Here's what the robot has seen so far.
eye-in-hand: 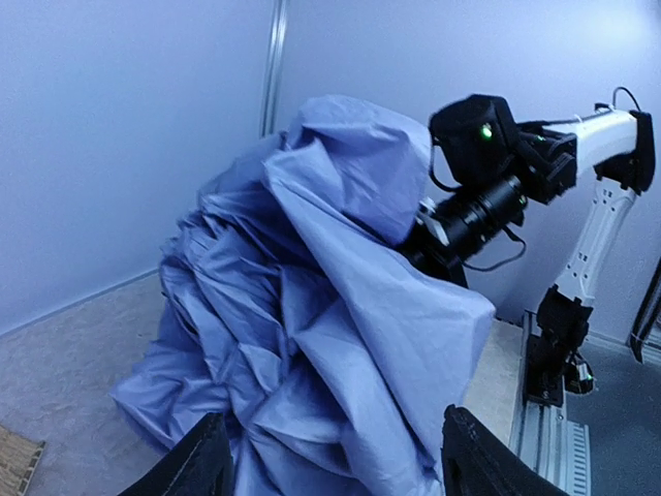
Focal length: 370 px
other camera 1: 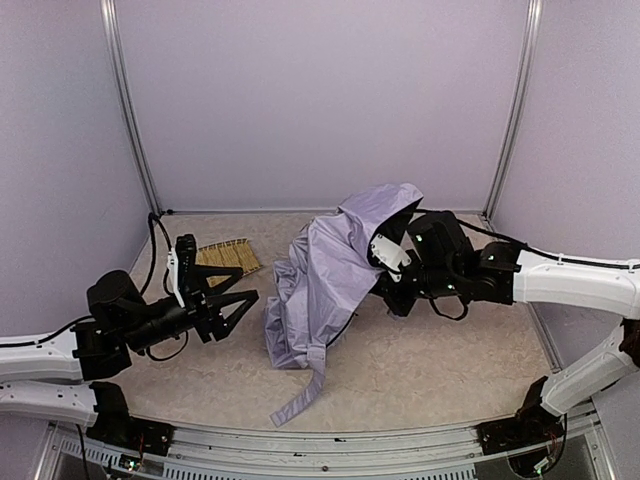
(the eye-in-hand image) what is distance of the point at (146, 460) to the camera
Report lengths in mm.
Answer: 314
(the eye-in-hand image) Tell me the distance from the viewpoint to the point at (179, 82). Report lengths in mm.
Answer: 645
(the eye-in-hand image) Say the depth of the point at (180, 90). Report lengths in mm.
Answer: 655
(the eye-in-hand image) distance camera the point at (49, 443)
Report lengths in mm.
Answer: 286
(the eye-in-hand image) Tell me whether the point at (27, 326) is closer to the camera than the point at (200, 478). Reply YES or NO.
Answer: NO.
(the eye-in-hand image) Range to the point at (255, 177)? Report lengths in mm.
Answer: 226
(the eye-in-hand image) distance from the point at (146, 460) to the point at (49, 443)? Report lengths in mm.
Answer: 126
